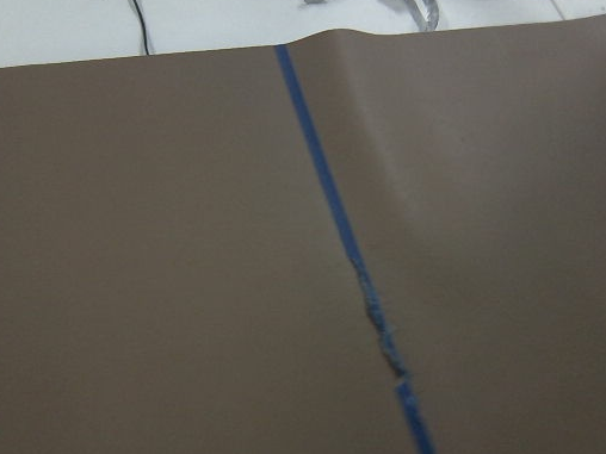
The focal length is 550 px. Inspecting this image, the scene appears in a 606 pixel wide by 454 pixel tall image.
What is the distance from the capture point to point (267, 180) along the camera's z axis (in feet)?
1.308

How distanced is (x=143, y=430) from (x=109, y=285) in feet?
0.301

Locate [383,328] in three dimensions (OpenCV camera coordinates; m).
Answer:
(0.052, 0.066, 0.361)

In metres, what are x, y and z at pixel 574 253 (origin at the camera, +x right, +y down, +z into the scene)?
(0.200, 0.019, 0.413)

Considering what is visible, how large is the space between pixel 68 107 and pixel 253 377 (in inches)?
9.25

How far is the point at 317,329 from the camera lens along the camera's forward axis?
353 millimetres

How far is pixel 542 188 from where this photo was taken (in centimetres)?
43.6

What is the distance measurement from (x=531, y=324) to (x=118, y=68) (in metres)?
0.353

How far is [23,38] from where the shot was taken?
55.1 cm

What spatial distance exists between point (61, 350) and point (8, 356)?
1.14 inches

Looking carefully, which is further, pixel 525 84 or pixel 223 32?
pixel 223 32

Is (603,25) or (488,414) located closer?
(488,414)

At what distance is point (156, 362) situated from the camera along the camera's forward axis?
327 mm

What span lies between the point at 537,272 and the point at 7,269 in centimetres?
35.6

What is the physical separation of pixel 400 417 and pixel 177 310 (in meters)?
0.152

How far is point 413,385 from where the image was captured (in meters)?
0.346

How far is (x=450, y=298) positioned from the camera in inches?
14.94

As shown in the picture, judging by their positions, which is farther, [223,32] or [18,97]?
[223,32]

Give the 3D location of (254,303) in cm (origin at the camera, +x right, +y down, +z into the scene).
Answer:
(-3.1, 4.9, 35.4)

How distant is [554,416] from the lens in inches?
13.85

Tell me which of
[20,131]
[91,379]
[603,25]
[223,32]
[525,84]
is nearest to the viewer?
[91,379]

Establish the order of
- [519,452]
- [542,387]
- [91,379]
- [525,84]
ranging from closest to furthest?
[91,379] < [519,452] < [542,387] < [525,84]

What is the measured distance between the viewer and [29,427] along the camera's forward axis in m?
0.300
